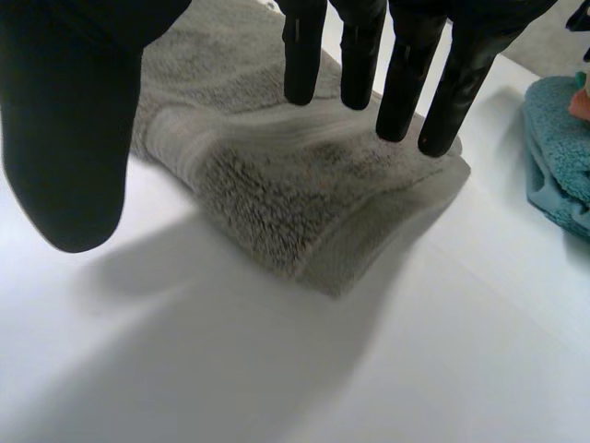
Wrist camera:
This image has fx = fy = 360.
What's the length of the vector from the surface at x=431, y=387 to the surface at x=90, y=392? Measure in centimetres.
12 centimetres
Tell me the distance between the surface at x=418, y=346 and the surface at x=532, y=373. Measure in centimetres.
6 centimetres
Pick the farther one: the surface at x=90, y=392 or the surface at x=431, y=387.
the surface at x=431, y=387
